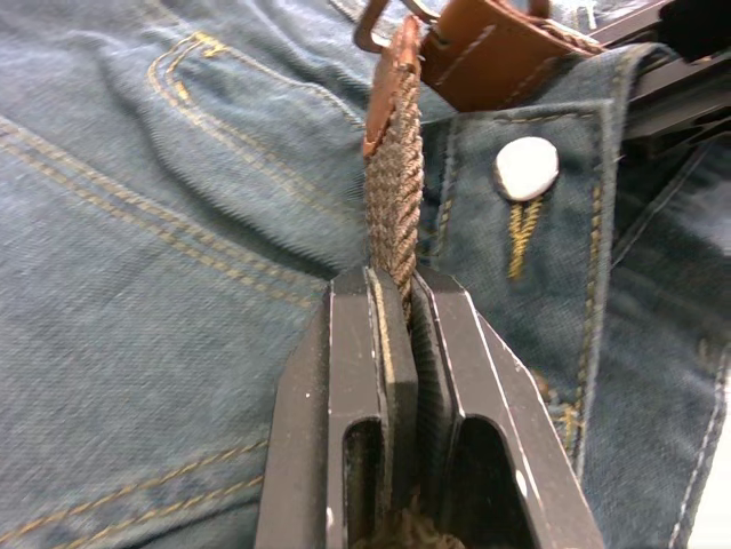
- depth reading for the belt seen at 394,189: 95 mm
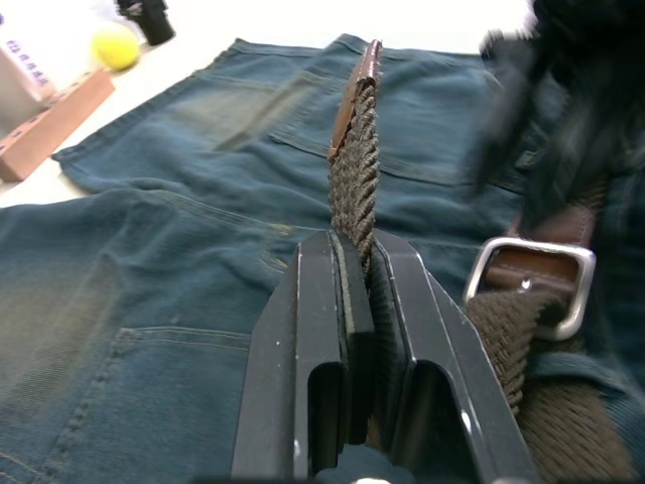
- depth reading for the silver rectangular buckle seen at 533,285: 167 mm
